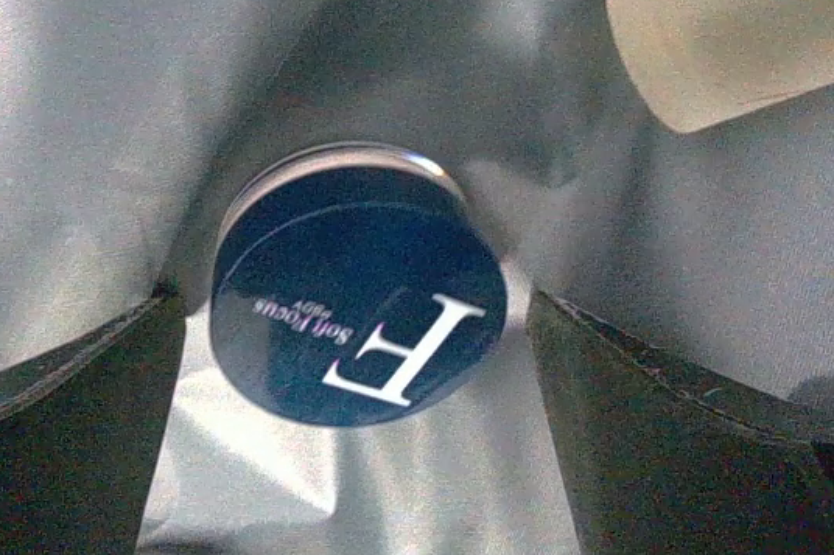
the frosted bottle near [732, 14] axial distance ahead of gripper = 1.3 centimeters
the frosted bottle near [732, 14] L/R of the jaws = right
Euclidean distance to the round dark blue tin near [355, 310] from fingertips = 2.1 centimeters
